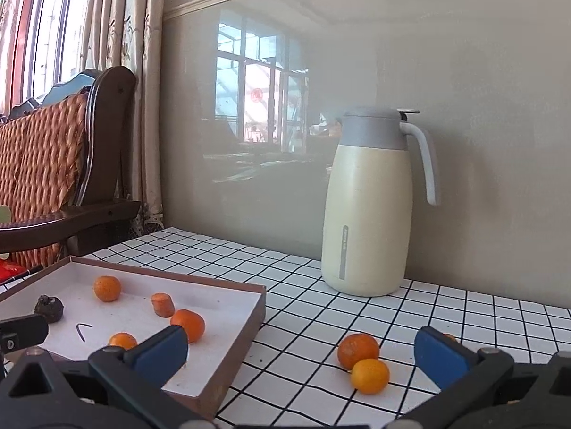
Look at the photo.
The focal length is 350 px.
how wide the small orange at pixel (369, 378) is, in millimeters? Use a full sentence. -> The physical width of the small orange at pixel (369, 378) comes out to 36 mm.
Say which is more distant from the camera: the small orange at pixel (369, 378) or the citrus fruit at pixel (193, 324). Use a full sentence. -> Between the citrus fruit at pixel (193, 324) and the small orange at pixel (369, 378), the one that lies farther from the camera is the citrus fruit.
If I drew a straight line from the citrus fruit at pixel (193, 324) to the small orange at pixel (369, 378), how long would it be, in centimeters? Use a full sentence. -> The 3D distance between the citrus fruit at pixel (193, 324) and the small orange at pixel (369, 378) comes to 19.5 cm.
